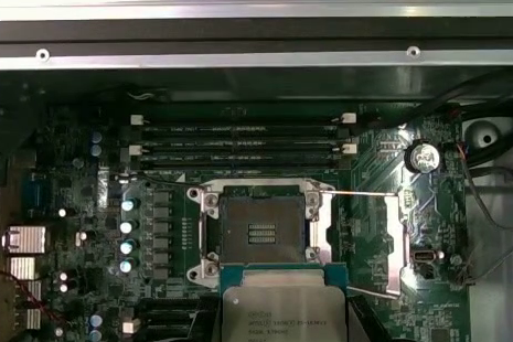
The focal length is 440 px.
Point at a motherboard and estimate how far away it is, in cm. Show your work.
Position in the image: (149, 194)
Endpoints: (10, 230), (466, 232)
Apparent size = √((466 − 10)² + (232 − 230)²) = 456 px
Actual size ≈ 30.4 cm
Distance = focal length × actual size / apparent size = 440 × 30.4 / 456 = 29.3 cm
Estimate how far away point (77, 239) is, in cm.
29.8
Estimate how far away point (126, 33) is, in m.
0.162
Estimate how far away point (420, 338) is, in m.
0.299
